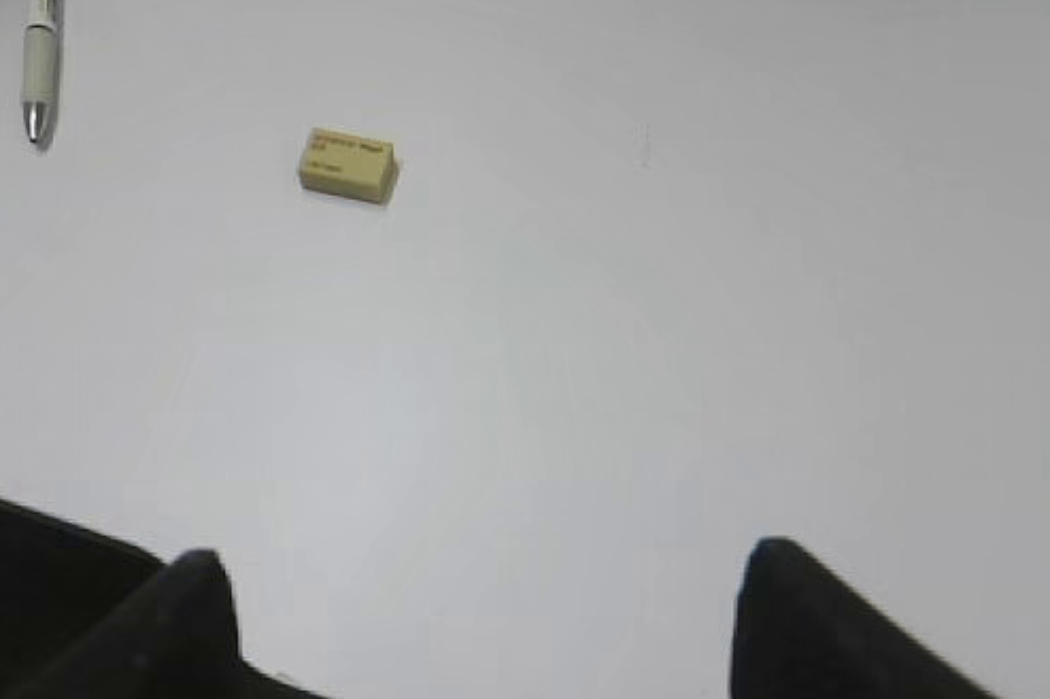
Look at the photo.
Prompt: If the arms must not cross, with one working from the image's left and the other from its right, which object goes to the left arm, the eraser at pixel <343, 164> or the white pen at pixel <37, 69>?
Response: the white pen

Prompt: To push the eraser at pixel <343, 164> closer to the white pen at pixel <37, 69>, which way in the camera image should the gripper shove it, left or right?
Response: left

